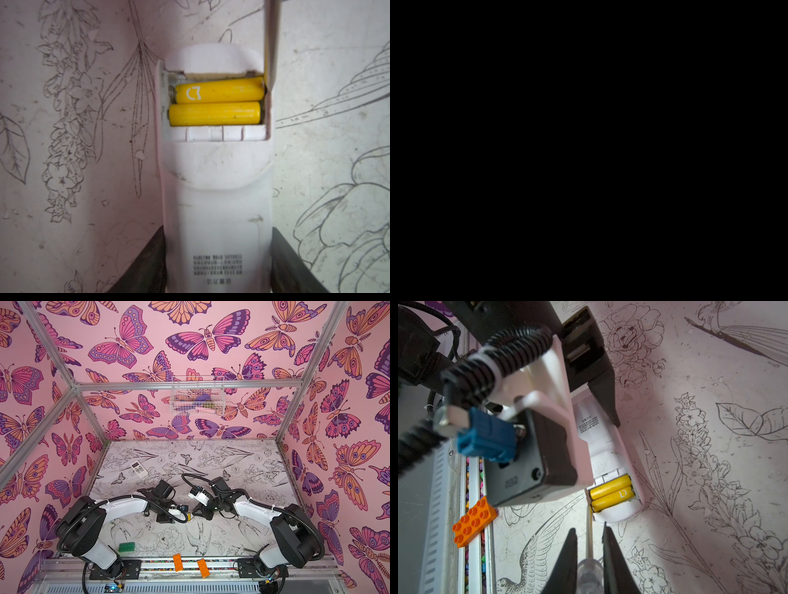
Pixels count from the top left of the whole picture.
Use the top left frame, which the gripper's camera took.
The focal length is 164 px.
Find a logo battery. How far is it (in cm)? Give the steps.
Location: (219, 92)
Edge pixels: (176, 96), (264, 88)
Size in the image = sqrt((264 - 176)^2 + (96 - 88)^2) = 88 px
Real size ≈ 4.2 cm
Depth = focal length * real size / size in the image = 164 * 4.2 / 88 = 7.8 cm
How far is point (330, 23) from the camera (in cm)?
8.5
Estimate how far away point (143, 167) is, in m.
0.10
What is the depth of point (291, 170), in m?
0.09
